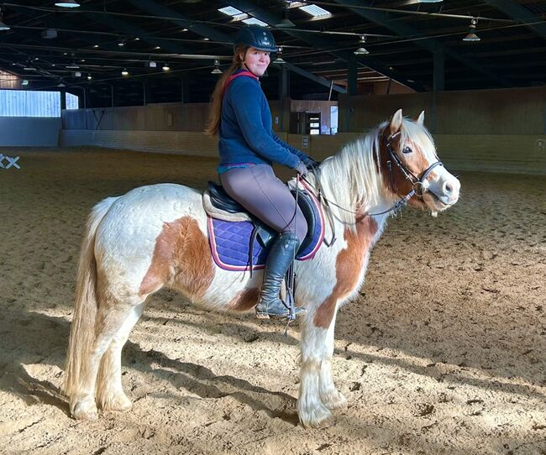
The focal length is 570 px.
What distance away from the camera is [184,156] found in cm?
2334

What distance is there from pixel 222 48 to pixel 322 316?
2093 centimetres

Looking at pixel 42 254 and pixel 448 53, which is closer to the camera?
pixel 42 254

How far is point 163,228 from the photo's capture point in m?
2.78

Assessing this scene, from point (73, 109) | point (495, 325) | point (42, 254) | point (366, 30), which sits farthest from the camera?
point (73, 109)

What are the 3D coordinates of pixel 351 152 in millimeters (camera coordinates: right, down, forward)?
(406, -389, 2965)

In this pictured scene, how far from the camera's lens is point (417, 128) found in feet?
9.40

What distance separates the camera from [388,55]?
20.6 metres

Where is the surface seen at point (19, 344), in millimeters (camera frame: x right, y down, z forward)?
(-1725, 798, 3904)

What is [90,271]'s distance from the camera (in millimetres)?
2859

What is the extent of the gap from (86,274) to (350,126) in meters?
19.4

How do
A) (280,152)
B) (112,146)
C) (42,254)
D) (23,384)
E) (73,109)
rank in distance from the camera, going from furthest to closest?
(73,109) > (112,146) > (42,254) > (23,384) > (280,152)

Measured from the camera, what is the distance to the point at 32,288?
5.17m

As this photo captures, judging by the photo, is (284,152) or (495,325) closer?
(284,152)

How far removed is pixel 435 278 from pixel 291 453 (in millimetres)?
3474

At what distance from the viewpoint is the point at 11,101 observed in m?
36.3

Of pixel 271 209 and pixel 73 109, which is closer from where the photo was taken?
pixel 271 209

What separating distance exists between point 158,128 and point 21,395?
27.5m

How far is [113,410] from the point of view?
3.01 meters

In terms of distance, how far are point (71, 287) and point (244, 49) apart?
3.33 meters

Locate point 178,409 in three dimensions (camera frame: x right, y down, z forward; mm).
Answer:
(-502, 966, 3043)

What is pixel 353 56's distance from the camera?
68.5ft

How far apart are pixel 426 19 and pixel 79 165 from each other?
11219 millimetres
